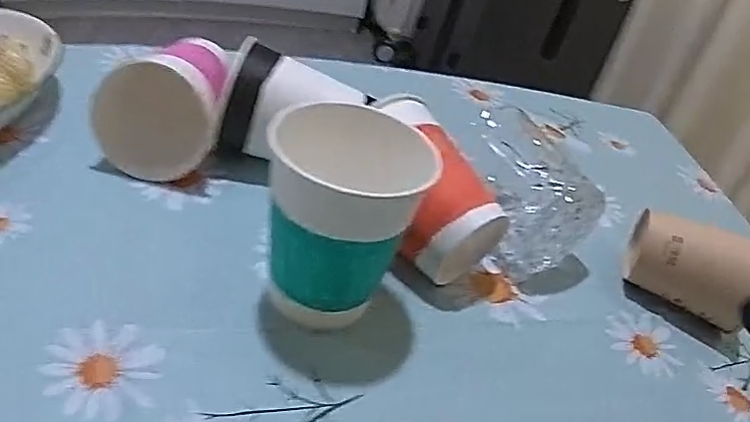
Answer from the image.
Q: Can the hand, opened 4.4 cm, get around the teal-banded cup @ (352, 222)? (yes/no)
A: no
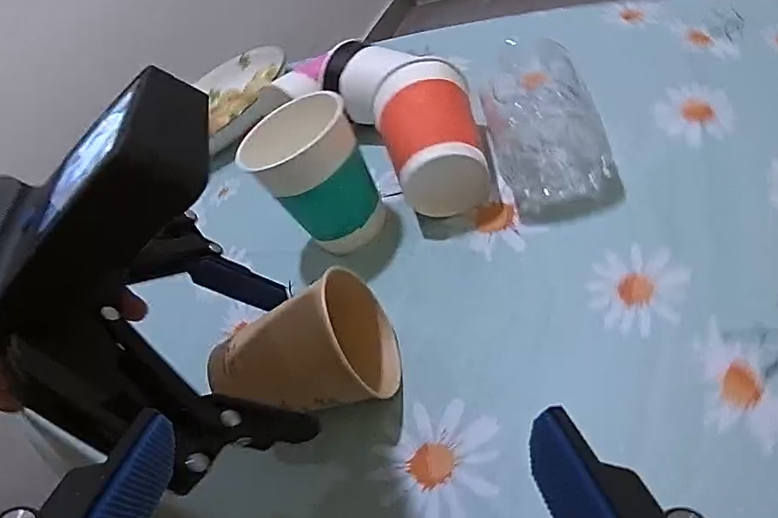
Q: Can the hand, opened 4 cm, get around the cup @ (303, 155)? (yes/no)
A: no
